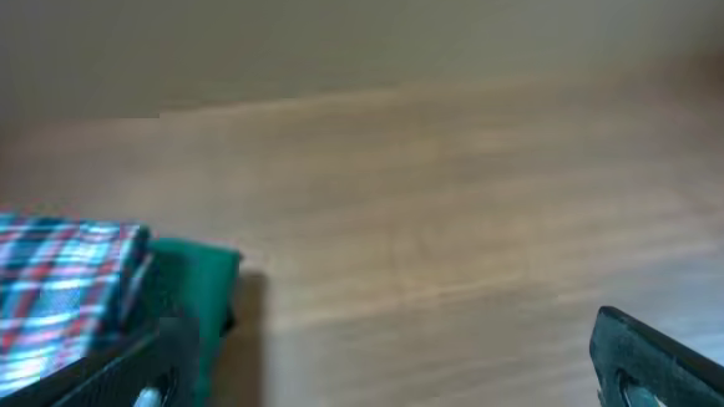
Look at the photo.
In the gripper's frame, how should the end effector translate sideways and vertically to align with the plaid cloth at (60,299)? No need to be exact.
Left 21 cm and down 10 cm.
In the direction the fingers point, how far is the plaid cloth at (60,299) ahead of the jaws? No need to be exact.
Around 12 cm.
